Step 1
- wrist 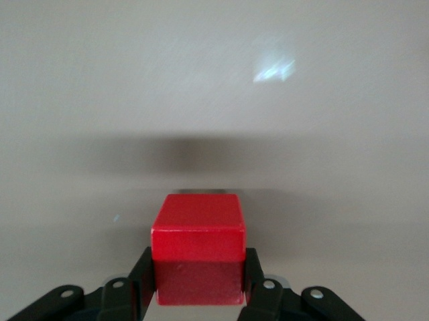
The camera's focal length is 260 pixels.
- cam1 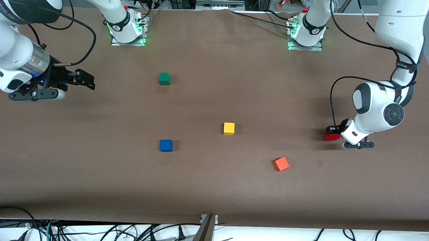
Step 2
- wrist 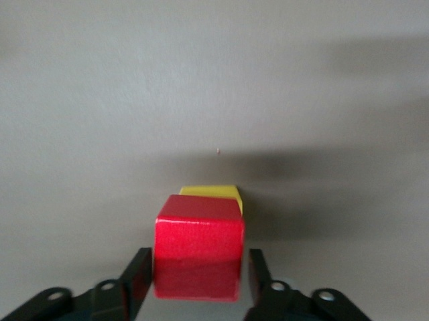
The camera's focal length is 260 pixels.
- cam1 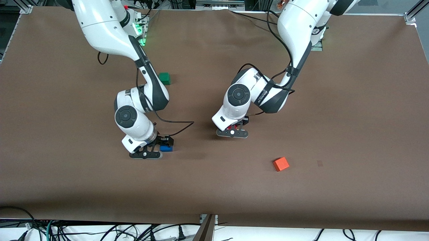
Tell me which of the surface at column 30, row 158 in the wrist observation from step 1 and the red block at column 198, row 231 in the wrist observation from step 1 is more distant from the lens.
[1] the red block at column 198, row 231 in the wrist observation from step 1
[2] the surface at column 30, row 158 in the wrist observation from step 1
2
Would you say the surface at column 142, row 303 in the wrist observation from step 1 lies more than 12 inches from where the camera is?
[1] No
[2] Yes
1
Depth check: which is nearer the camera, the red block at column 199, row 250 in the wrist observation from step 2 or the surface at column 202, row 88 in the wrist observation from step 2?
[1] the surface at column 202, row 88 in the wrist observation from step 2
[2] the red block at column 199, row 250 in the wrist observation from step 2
2
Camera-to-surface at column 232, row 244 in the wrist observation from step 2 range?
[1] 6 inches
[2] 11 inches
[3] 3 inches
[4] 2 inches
1
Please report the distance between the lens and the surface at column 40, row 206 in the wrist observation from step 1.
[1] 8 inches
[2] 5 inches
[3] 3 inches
1
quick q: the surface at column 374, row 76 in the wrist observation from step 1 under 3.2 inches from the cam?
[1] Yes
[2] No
2
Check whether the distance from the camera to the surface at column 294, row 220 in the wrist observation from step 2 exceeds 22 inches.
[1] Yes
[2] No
2
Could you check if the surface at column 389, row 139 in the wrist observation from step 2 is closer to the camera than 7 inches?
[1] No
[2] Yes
1
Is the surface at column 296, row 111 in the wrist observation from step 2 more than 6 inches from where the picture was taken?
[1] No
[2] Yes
2
